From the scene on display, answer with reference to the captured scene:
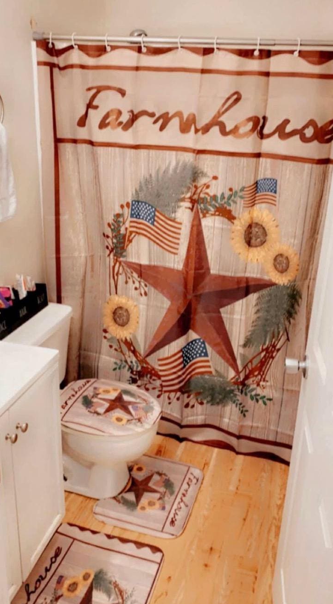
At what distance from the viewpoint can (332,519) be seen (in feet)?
3.26

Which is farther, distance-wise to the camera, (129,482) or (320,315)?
(129,482)

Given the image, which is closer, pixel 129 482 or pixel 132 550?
pixel 132 550

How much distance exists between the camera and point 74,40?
84.0 inches

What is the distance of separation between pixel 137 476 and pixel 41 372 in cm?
94

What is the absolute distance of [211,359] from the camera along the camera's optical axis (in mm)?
2457

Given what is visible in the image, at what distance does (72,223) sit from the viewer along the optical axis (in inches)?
94.4

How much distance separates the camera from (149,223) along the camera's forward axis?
2.32 metres

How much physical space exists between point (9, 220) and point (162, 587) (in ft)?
4.87

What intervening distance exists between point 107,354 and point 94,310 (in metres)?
0.23

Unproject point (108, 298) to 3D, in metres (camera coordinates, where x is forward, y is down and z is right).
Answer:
(2.50, -0.01, -0.28)

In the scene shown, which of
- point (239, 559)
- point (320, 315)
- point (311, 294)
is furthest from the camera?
point (311, 294)

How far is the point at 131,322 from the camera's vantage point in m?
2.49

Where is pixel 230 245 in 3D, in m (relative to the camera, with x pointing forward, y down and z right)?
(2.26, -0.24, 0.27)

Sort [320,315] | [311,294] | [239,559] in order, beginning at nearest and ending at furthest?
[320,315], [239,559], [311,294]

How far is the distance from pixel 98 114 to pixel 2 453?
1.45 meters

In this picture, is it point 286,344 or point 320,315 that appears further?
point 286,344

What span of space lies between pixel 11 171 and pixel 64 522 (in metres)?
1.37

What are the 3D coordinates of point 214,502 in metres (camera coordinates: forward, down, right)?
(2.19, 0.84, 0.20)

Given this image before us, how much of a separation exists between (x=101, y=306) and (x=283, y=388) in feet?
3.06

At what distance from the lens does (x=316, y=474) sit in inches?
46.7

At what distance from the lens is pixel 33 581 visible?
1.79m

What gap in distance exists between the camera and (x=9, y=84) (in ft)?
6.65
